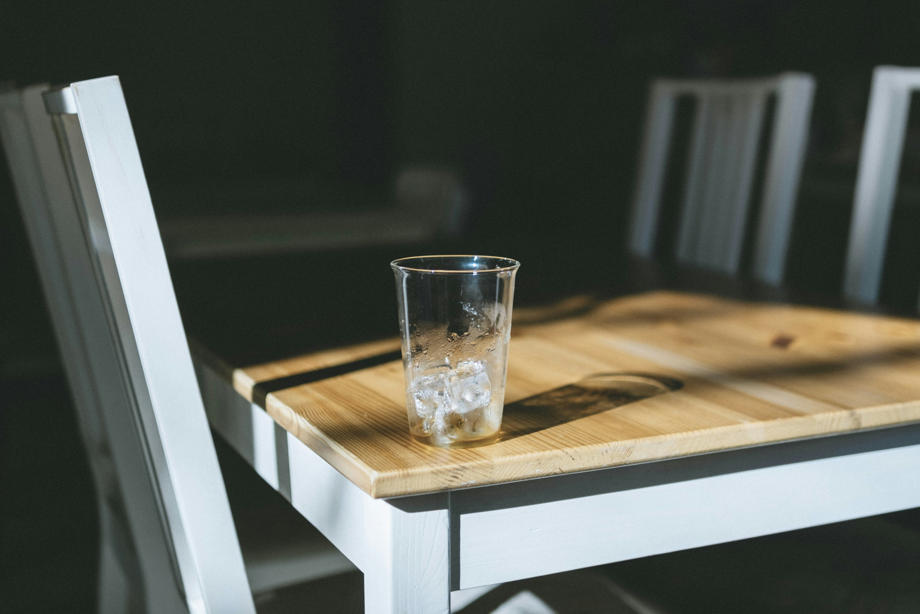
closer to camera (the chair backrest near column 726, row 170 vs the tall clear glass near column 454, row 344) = tall clear glass
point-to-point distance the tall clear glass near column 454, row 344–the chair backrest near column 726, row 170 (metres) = 1.24
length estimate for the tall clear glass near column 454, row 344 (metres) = 0.16
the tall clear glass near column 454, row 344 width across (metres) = 0.09
